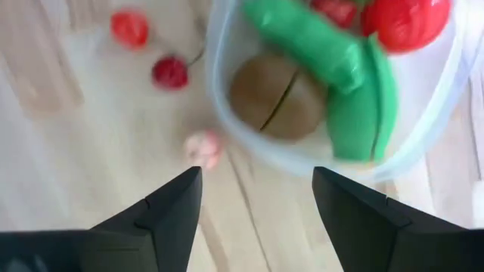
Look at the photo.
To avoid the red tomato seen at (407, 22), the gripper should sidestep left.
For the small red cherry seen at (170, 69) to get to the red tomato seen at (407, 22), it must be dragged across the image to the right.
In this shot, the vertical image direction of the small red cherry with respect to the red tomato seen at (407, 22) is down.
